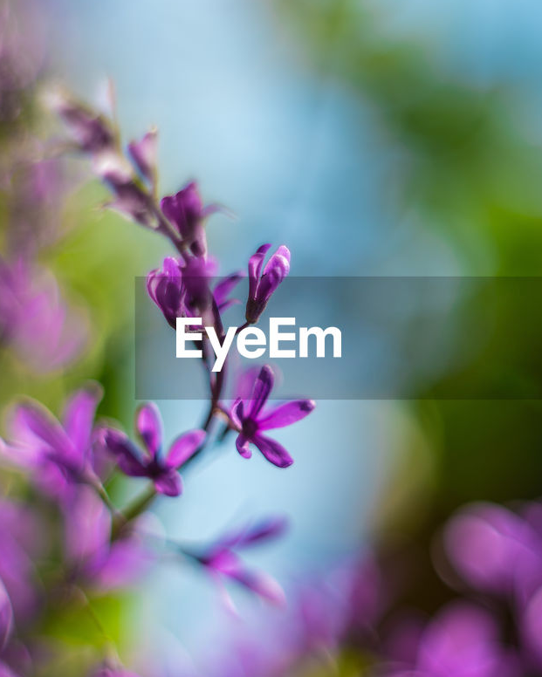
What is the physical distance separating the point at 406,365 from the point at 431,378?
2 cm

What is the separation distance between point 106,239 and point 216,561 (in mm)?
416

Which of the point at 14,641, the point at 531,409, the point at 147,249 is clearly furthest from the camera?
the point at 531,409

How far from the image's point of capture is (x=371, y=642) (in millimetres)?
378

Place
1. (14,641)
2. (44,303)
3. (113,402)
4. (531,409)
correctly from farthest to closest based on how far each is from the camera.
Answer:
(531,409), (113,402), (44,303), (14,641)

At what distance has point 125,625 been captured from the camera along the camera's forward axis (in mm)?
464

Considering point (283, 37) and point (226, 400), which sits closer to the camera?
point (226, 400)

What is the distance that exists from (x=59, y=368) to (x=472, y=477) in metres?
0.43

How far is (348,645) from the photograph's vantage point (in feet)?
1.30

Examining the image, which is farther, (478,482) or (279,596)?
(478,482)

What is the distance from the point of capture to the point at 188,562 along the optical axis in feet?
0.76

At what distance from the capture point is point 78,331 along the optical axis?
36 cm

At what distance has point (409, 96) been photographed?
2.35 feet

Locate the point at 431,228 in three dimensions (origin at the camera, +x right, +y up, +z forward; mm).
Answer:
(118, 81, 704)

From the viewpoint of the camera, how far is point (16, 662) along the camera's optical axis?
0.27m

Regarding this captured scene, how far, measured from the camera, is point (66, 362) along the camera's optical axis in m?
0.36

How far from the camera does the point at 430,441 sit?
69cm

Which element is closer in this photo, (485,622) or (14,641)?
(14,641)

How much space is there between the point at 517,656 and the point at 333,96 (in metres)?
0.43

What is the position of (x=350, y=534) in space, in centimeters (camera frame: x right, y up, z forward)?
(5, -13, 64)

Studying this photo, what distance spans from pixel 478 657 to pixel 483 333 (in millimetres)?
394

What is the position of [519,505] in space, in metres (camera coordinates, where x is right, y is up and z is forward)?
(0.18, -0.12, 0.69)

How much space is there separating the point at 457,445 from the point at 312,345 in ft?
0.62
